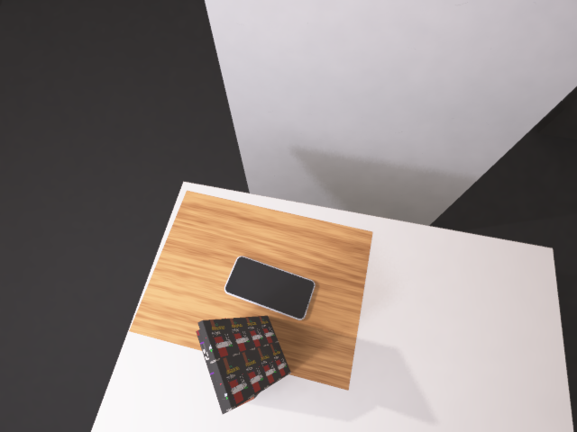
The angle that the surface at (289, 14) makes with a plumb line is 0°.
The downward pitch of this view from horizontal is 67°.
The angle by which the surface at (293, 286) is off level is 0°.
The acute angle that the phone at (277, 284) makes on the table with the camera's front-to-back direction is 70°.
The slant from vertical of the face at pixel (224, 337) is 19°.
